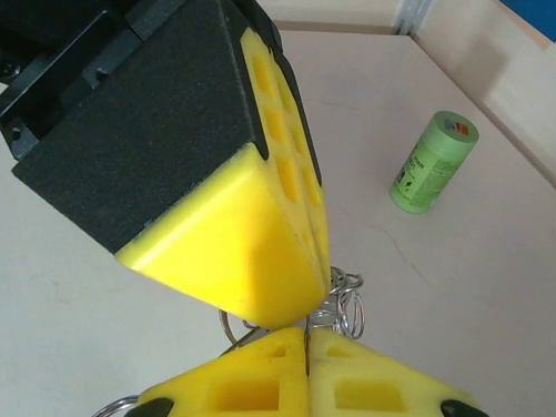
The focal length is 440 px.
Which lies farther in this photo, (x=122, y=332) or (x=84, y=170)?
(x=122, y=332)

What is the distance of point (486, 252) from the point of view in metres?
0.462

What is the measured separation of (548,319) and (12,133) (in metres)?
0.475

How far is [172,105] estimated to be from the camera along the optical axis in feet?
0.270

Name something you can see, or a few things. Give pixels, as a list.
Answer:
- keyring (339, 304)

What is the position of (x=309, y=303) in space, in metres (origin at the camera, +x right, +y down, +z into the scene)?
(0.007, 0.020, 0.093)

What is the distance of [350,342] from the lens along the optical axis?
3.28 inches

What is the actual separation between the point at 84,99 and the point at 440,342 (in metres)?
0.368

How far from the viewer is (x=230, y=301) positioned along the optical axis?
0.090 meters

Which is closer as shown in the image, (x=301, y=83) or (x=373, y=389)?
(x=373, y=389)

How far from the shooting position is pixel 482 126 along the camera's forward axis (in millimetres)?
636

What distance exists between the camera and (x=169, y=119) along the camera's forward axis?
0.083 metres

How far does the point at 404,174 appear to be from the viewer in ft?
1.507

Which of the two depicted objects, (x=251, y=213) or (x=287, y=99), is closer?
(x=251, y=213)

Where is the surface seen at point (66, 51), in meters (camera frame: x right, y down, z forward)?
(-0.047, -0.035, 0.097)

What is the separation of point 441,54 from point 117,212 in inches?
31.93

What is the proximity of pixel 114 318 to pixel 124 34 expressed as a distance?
0.925ft

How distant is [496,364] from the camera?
375mm
